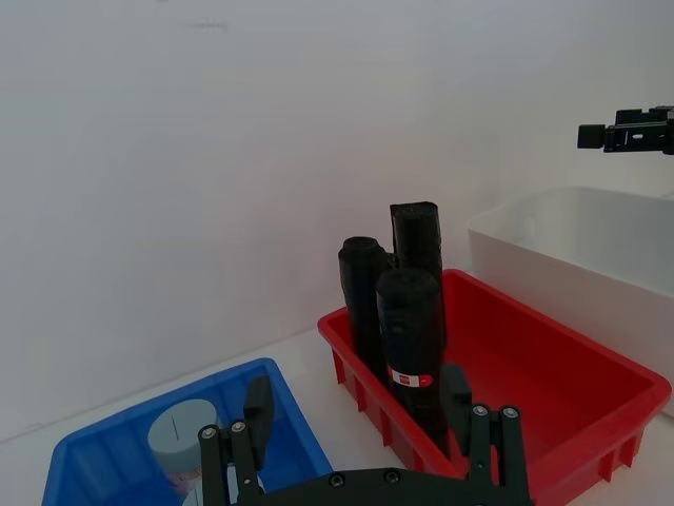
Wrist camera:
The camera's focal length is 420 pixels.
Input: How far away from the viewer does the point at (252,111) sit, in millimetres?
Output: 416 mm
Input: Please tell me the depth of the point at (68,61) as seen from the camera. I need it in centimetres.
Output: 34.2 cm
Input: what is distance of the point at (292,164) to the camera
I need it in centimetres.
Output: 45.1 cm
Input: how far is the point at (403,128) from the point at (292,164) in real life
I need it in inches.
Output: 5.8 in
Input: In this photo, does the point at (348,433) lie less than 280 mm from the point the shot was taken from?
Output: nope
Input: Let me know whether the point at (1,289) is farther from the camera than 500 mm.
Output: nope
